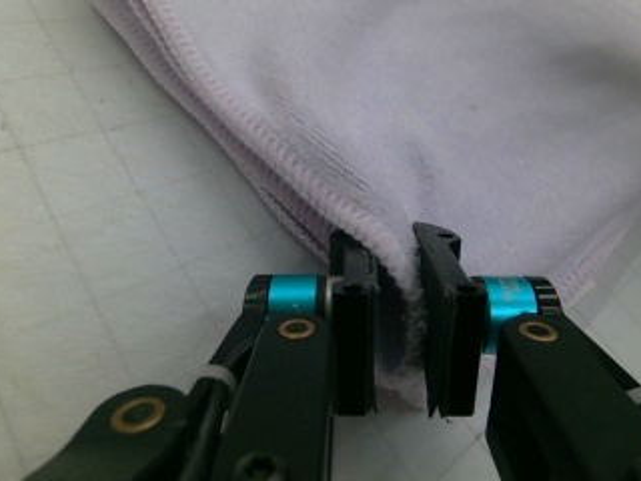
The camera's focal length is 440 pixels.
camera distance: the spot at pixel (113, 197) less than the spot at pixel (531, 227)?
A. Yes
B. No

A. Yes

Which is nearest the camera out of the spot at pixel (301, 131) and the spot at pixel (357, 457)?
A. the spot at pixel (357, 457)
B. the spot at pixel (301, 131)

A. the spot at pixel (357, 457)

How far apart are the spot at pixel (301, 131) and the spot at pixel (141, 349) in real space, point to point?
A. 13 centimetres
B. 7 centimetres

B. 7 centimetres

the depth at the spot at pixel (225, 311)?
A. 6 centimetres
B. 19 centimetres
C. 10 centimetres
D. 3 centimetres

C. 10 centimetres

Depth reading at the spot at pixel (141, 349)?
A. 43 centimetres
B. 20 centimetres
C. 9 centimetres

C. 9 centimetres

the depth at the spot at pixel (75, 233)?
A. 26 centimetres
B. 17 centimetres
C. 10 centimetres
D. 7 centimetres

C. 10 centimetres

